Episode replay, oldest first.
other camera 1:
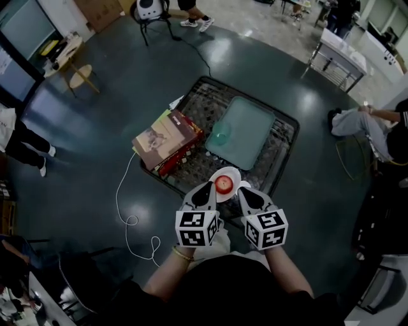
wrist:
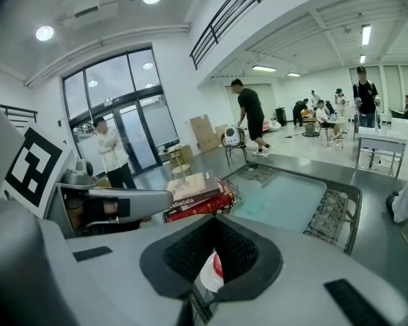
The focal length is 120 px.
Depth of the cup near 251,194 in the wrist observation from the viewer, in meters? 0.35 m
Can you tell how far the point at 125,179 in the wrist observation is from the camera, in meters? 1.80 m
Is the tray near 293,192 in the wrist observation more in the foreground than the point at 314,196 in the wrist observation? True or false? False
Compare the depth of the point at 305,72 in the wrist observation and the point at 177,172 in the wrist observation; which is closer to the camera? The point at 177,172 in the wrist observation
